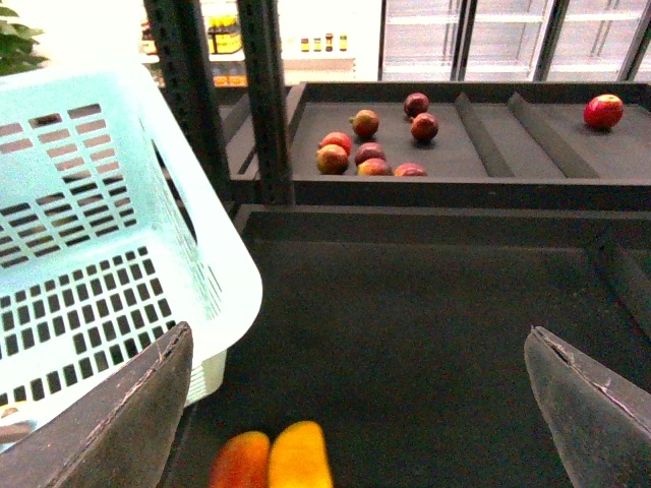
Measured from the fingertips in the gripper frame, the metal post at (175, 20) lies 16.1 cm to the left, 6.6 cm up and 39.0 cm forward.
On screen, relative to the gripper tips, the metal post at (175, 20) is higher.
